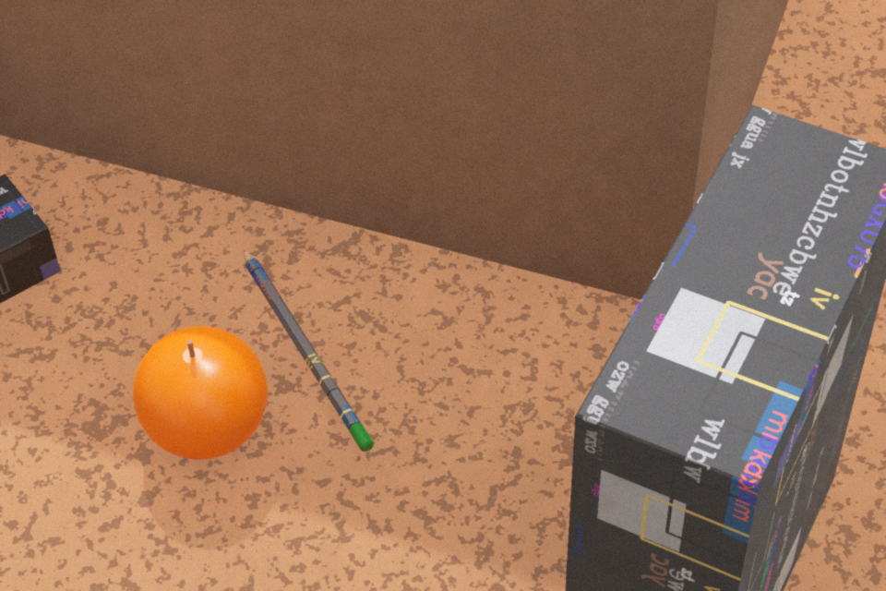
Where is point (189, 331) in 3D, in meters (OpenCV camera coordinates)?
(-0.117, 0.017, 0.841)

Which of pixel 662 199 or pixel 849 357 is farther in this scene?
pixel 662 199

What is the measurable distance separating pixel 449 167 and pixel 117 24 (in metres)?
0.178

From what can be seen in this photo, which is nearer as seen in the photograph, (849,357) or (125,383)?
(849,357)

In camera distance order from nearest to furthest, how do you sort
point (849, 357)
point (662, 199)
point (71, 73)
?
point (849, 357), point (662, 199), point (71, 73)

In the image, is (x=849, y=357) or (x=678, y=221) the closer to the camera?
(x=849, y=357)

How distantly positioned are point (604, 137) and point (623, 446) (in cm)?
26.0

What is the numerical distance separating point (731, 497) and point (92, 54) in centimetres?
46.0

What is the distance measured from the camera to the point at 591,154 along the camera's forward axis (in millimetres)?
849

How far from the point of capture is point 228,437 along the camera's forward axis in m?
0.831

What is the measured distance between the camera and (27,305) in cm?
92.3

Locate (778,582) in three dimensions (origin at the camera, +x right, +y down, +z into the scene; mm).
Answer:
(142, 121, 771)

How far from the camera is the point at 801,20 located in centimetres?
104.2

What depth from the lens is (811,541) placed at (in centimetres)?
82.6

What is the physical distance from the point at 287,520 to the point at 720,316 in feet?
0.929

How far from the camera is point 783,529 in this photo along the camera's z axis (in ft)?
2.325

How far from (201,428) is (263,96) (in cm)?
17.6

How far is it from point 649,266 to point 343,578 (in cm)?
21.6

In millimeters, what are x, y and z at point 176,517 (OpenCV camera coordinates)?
(-123, 102, 841)

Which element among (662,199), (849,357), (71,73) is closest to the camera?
(849,357)

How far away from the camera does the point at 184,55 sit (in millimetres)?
896

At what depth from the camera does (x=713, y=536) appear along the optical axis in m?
0.621

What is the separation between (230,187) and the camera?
3.161 ft
